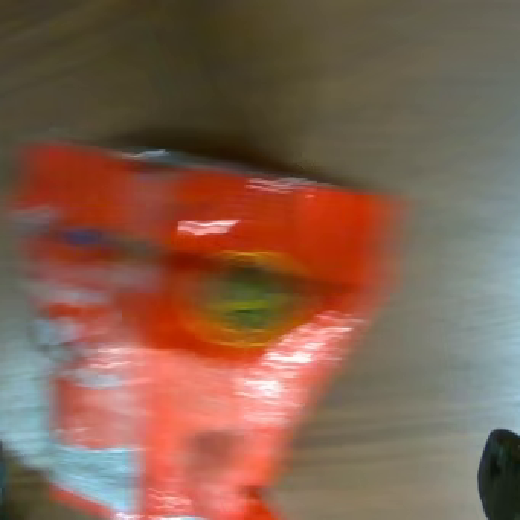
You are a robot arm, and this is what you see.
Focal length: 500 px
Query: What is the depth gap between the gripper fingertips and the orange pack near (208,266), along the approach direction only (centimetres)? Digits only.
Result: 5.6
